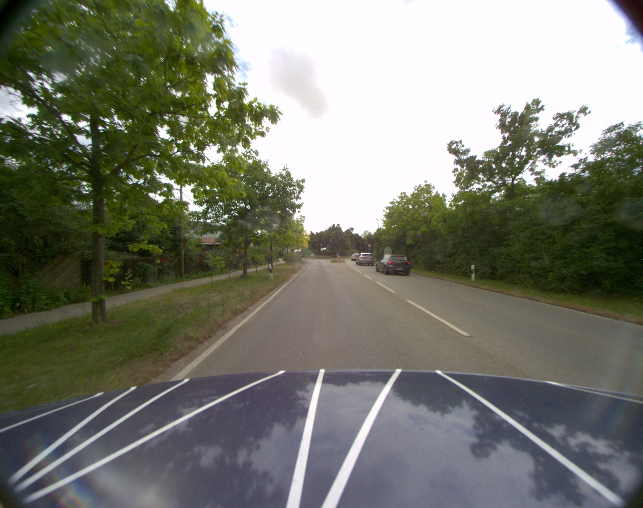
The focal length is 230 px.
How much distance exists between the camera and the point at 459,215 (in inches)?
562

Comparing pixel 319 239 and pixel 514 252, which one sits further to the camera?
pixel 319 239

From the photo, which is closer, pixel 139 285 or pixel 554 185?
pixel 554 185

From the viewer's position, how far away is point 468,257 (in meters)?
13.9

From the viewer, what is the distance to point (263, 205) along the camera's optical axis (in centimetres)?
1244

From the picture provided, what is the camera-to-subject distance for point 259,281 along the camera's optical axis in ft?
42.2

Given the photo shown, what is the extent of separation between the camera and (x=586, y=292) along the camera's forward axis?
860cm

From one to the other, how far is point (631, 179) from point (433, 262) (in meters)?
10.3

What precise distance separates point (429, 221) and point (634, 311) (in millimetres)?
15042

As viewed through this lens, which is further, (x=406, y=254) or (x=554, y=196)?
(x=406, y=254)

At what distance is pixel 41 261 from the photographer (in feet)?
27.1

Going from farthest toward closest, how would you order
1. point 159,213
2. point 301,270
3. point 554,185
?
1. point 301,270
2. point 554,185
3. point 159,213

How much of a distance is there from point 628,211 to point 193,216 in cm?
1720

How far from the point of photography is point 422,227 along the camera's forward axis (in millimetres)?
23380

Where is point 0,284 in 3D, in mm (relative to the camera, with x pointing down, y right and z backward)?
(874, -10089, -7079)

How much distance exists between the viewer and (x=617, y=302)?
7.67 meters

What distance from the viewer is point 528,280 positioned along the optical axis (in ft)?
32.6

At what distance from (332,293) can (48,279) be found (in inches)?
419

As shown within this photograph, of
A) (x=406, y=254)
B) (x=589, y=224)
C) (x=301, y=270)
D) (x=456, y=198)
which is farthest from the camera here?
(x=406, y=254)

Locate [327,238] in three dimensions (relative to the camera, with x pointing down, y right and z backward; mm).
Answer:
(-4918, 1328, -62281)

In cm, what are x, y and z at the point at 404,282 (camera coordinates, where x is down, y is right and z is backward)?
(150, 469, -1287)

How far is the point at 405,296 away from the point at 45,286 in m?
13.4

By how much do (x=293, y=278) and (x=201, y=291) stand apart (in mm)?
6188
